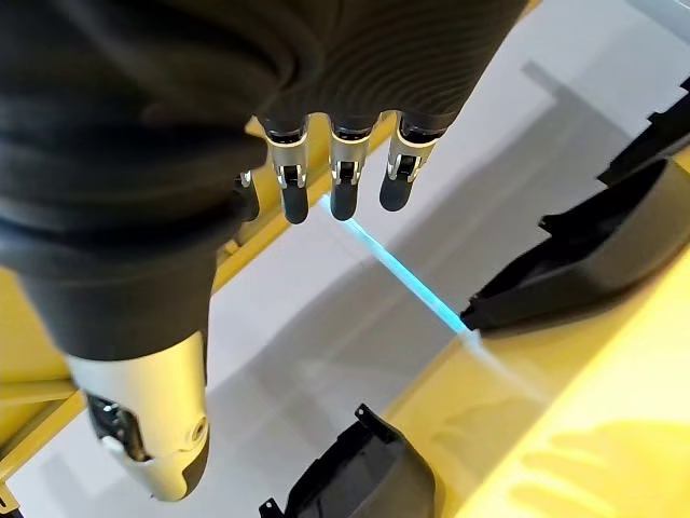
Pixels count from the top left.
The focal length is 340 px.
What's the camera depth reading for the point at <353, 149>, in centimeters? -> 15.8cm
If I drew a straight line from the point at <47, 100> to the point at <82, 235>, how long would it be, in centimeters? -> 1.8cm
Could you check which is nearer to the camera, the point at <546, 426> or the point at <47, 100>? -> the point at <47, 100>
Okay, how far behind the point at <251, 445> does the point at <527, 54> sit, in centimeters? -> 16.7cm
